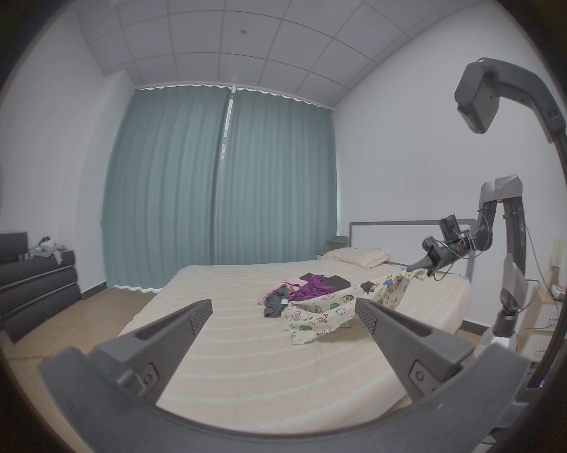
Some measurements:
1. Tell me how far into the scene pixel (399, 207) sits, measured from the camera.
1.31 meters
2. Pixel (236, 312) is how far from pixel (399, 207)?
1.66 meters
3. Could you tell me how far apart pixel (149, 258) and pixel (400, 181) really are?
2.96 meters
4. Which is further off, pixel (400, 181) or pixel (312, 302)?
pixel (400, 181)
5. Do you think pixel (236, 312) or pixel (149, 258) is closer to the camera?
pixel (236, 312)
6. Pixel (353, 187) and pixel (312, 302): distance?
1.86 meters
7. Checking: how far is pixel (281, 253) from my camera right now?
2.01 meters
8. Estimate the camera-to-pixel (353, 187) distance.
1.95 meters
